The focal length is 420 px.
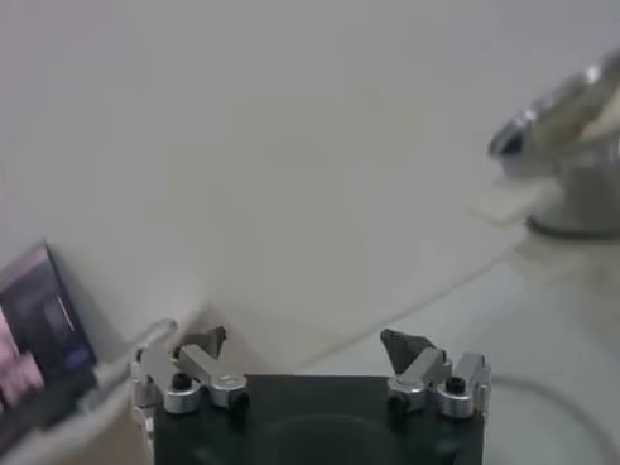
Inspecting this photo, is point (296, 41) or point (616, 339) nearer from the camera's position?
point (616, 339)

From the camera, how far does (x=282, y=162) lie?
2.229ft

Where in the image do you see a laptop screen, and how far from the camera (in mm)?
[5,334], 772 mm

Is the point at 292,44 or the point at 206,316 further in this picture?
the point at 206,316

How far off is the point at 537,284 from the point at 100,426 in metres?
0.551

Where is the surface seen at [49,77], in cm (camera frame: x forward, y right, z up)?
(71.3, -46.3, 27.5)

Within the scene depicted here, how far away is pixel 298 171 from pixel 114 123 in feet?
1.106

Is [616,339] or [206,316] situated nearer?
[616,339]

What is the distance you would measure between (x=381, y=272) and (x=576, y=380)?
33.1 centimetres

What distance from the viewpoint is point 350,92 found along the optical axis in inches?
25.41

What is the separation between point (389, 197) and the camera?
2.186ft

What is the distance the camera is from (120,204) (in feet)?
2.398

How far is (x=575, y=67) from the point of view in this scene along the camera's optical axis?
0.591 metres

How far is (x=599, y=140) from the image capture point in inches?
10.00

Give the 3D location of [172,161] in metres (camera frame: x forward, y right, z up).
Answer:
(0.705, -0.237, 0.123)

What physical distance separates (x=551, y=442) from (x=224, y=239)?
1.740 feet

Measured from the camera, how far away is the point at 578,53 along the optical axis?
58.6cm

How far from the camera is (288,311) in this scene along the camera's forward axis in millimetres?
724

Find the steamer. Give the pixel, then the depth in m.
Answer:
[605,140], 0.252 m
